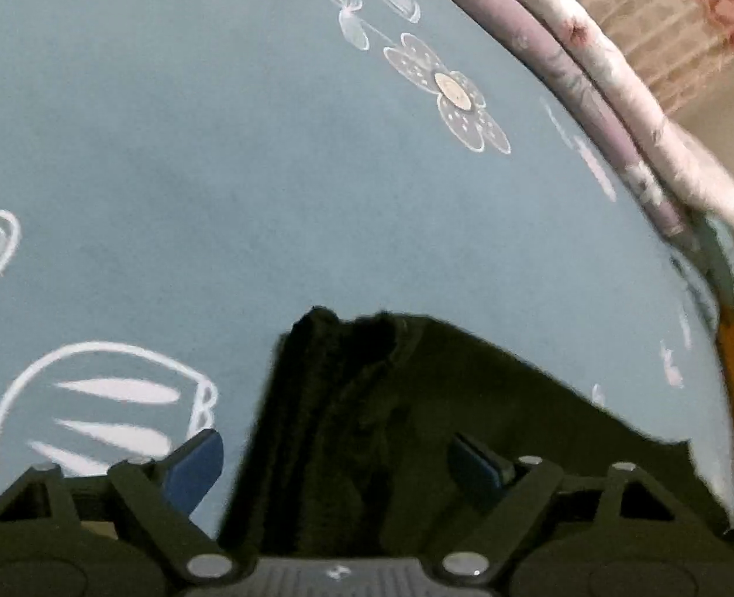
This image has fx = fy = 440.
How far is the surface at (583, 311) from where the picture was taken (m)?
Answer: ~0.363m
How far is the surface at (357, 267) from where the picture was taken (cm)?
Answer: ~20.3cm
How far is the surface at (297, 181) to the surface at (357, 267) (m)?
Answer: ~0.051m
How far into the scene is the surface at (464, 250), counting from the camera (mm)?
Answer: ~269mm
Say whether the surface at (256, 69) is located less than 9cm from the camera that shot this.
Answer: no
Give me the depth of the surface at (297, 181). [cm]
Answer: ~20.3cm
